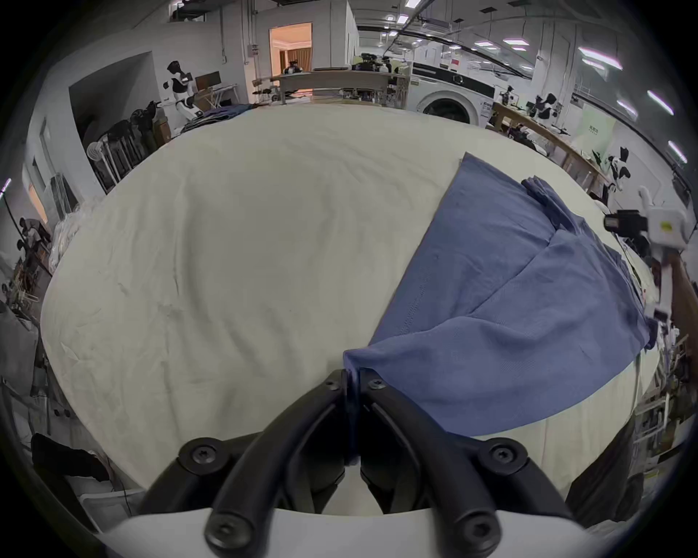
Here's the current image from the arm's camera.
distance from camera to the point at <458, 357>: 13.9 cm.
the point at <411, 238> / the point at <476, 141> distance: 58.8 cm.
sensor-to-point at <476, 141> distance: 46.9 cm.
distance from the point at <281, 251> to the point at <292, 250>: 1.0 cm.
